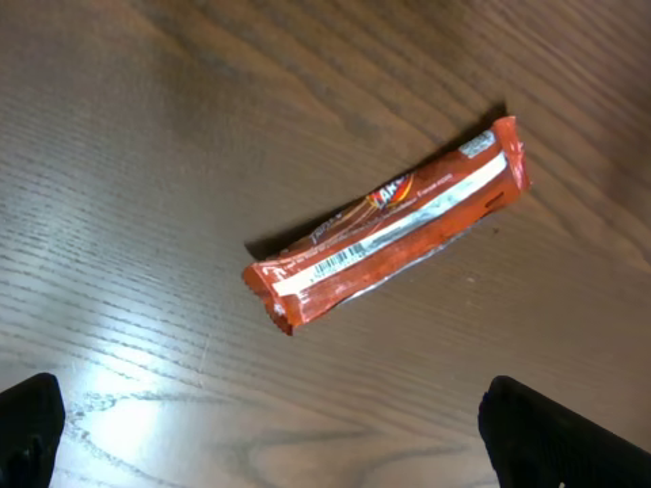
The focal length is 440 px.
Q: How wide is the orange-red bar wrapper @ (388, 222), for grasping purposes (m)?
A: 0.046 m
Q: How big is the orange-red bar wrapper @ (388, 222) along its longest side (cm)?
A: 17.1 cm
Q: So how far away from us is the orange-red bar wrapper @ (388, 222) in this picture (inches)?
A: 9.6 in
